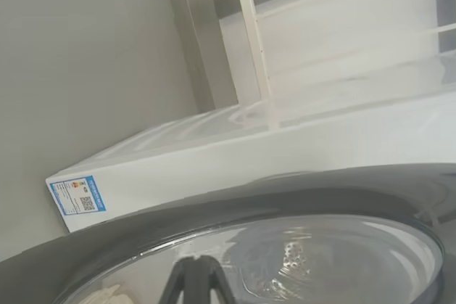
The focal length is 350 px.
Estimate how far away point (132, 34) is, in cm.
98.6
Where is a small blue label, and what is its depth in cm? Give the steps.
Pixel: (77, 194)
Endpoints: (74, 178), (80, 214)
Apparent span = √((80 - 74)² + (214 - 178)²) = 36 px
Physical span ≈ 6.7 cm
Distance = focal length × physical span / apparent span = 350 × 6.7 / 36 = 65.1 cm
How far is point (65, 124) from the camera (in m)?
0.738
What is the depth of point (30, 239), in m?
0.638
